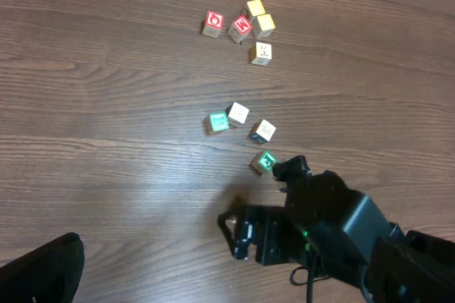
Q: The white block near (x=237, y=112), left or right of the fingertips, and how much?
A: Right 0.025 meters.
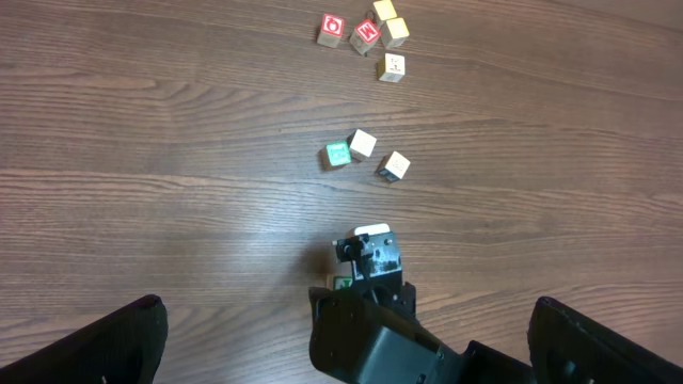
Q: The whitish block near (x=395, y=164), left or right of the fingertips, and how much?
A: Right 0.073 meters.
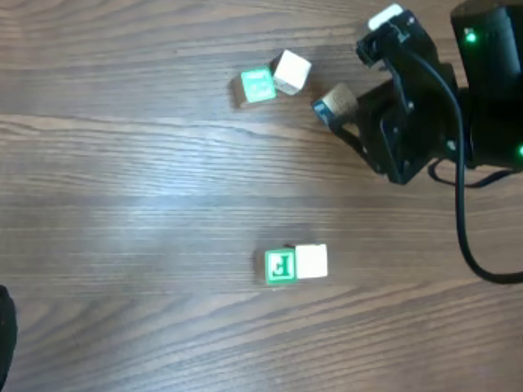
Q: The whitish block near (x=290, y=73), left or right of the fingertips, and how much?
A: Right 0.025 meters.
